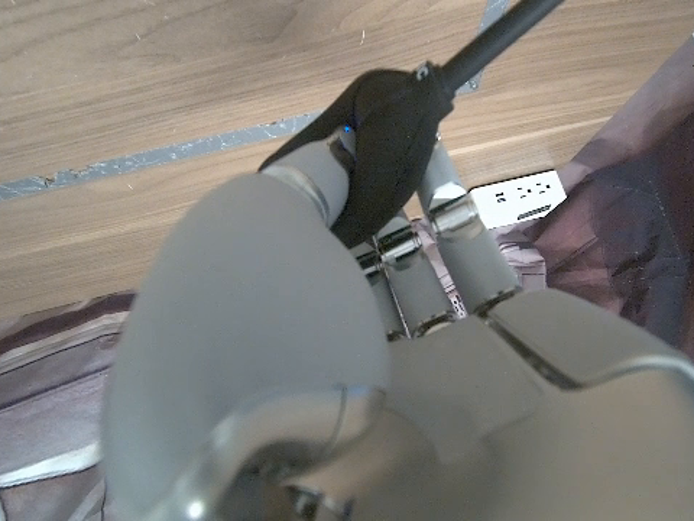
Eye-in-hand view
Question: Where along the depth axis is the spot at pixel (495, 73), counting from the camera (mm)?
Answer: The spot at pixel (495, 73) appears at a camera distance of 282 millimeters.

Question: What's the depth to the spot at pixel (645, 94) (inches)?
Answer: From where the picture was taken, the spot at pixel (645, 94) is about 20.5 inches away.

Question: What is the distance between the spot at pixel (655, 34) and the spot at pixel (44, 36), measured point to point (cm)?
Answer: Measured in 3D, the distance from the spot at pixel (655, 34) to the spot at pixel (44, 36) is 45.9 centimeters.

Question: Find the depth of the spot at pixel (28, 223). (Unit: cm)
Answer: From where the picture was taken, the spot at pixel (28, 223) is about 34.0 centimeters away.

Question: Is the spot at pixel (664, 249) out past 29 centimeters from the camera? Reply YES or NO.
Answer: YES.

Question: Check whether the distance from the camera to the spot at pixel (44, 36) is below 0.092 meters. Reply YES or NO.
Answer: NO.

